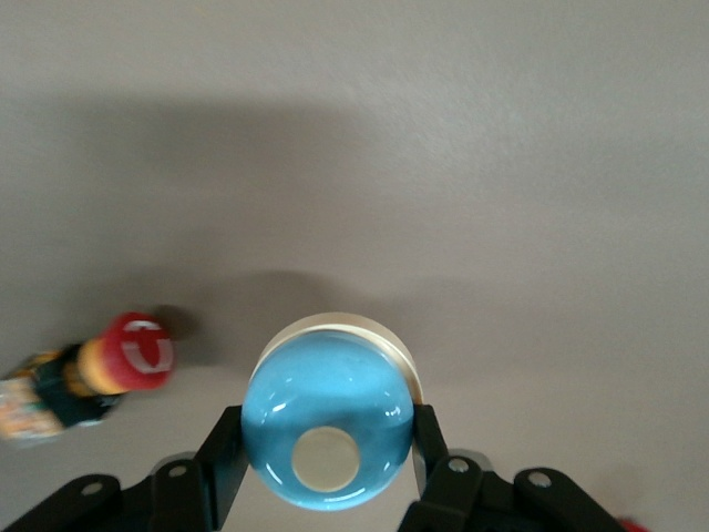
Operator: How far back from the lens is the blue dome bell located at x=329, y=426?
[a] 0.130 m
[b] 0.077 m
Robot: [a] 0.130 m
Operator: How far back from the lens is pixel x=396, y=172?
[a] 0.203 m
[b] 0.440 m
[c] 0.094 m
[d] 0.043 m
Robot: [a] 0.203 m
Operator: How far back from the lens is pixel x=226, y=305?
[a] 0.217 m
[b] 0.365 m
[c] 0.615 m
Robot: [a] 0.217 m
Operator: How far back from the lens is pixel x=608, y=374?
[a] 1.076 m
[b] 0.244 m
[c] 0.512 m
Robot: [b] 0.244 m
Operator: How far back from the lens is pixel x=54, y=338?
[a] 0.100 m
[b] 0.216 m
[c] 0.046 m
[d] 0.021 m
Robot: [b] 0.216 m
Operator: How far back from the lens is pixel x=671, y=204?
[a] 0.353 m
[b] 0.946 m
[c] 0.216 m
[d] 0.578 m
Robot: [c] 0.216 m
